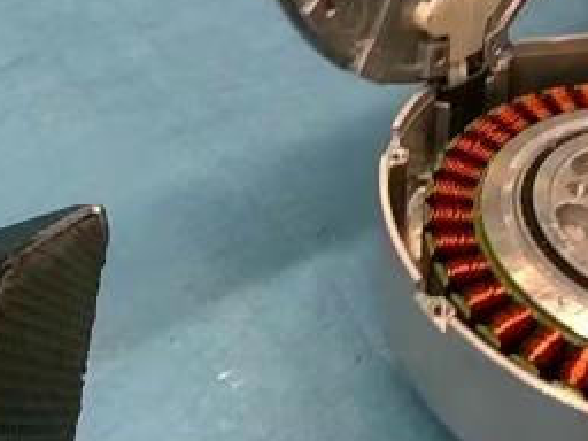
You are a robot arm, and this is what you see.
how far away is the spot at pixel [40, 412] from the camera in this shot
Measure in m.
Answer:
0.086 metres
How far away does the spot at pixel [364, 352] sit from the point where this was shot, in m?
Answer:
0.158 metres
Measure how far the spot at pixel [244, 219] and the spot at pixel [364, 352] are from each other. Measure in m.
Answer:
0.038 metres
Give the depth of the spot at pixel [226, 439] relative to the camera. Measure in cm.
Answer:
14.6 centimetres
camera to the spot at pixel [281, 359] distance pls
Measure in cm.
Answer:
15.7 centimetres
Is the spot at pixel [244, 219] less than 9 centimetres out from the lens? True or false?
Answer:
false
